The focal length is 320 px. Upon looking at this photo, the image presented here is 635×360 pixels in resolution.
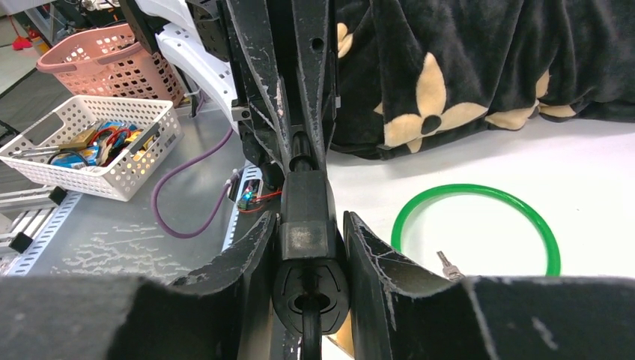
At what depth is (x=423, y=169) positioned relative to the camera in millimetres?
502

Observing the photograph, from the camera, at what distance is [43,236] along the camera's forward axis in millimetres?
571

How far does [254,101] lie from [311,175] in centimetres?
9.5

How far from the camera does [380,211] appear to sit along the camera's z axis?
1.526 ft

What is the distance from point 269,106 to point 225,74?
0.312 m

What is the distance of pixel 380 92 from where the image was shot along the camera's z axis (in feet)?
1.533

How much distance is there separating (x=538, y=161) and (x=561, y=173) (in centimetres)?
3.3

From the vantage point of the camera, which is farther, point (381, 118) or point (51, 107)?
point (51, 107)

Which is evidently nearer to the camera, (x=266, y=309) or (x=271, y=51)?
(x=266, y=309)

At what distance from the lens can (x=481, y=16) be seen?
423 mm

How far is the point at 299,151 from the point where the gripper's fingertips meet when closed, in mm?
37

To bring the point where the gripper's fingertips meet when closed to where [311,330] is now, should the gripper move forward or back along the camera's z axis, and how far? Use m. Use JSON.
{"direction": "back", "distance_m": 0.041}

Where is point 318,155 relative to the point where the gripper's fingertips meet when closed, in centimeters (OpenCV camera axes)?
(0.3, -3.0, 2.1)

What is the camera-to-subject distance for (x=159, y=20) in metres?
0.468

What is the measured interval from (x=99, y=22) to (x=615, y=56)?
53.02 inches

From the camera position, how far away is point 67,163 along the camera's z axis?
0.628 m

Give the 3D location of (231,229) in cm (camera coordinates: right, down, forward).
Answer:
(-13.0, 7.4, 49.5)

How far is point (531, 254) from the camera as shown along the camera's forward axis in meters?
0.378

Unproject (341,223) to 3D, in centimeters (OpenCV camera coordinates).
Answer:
(3.7, 6.0, 46.3)

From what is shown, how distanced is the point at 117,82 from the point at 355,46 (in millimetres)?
559

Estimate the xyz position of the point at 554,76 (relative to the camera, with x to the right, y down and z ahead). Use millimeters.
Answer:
(330, -144, 444)

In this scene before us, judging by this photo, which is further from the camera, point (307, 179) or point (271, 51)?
point (271, 51)

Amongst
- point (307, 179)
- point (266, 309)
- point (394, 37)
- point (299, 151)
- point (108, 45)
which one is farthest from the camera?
point (108, 45)

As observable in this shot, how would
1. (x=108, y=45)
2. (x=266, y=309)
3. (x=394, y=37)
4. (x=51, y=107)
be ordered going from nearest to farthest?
(x=266, y=309), (x=394, y=37), (x=108, y=45), (x=51, y=107)

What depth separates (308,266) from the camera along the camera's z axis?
113 mm

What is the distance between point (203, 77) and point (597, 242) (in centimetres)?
53.9

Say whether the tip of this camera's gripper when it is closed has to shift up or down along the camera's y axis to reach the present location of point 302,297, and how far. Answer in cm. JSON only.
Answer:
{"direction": "down", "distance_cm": 2.6}
